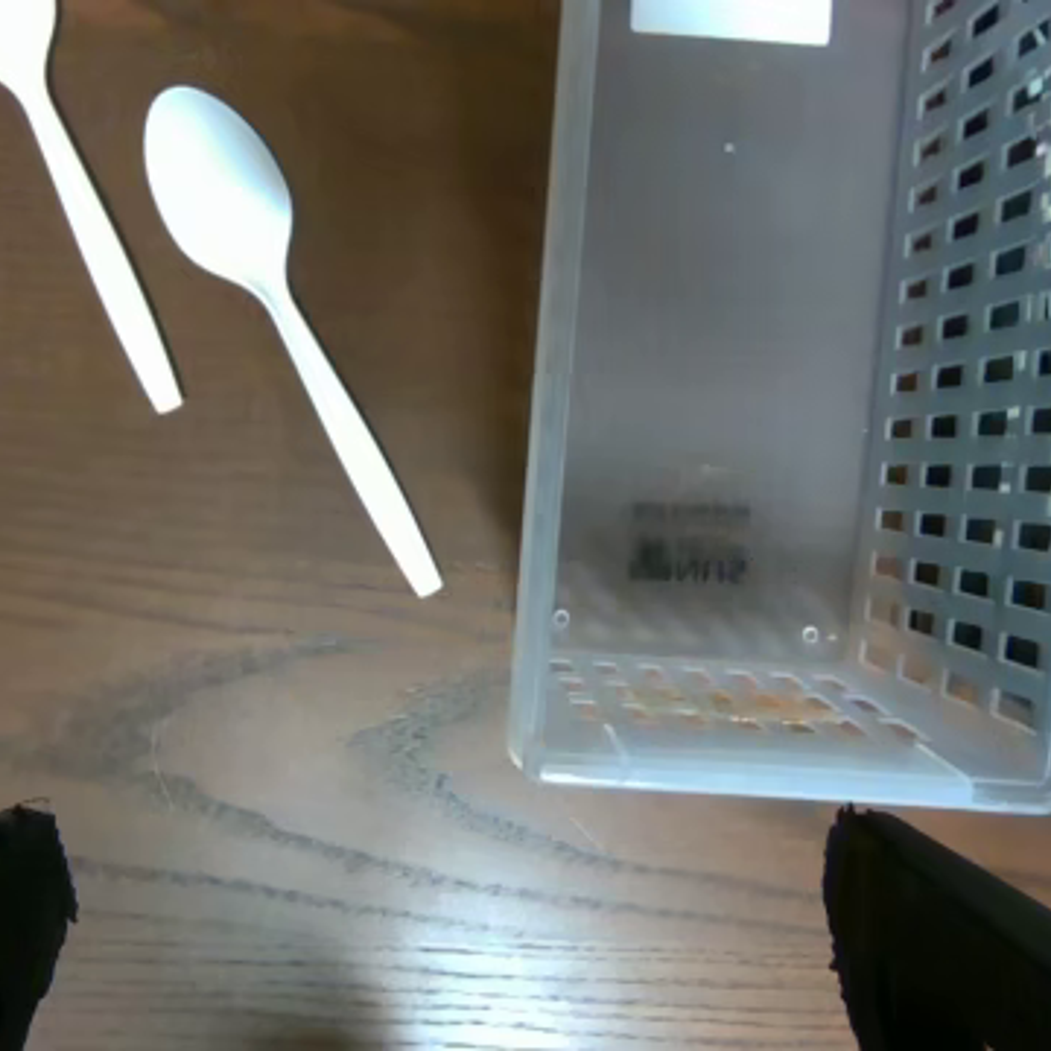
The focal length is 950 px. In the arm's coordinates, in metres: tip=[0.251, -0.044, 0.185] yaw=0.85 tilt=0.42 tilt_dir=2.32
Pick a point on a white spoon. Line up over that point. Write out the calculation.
White spoon: pixel (217, 188)
Spot straight below the gripper: (403, 610)
Gap right in the image ≈ -0.056 m
Gap up in the image ≈ 0.125 m
Image right, in the arm's axes = (cos(yaw), sin(yaw)) = (cos(0.85), sin(0.85)) = (0.660, 0.751)
Image up, in the arm's axes = (-sin(yaw), cos(yaw)) = (-0.751, 0.660)
Move = gap right · image right + gap up · image up = -0.056 · (0.660, 0.751) + 0.125 · (-0.751, 0.660) = (-0.131, 0.040) m
Target = tip + move = (0.251, -0.044) + (-0.131, 0.040) = (0.120, -0.004) m
Distance to move = √((-0.131)² + 0.040²) = 0.137 m
Lined up already (within 0.02 m)? 0.137 ≥ 0.02, so no
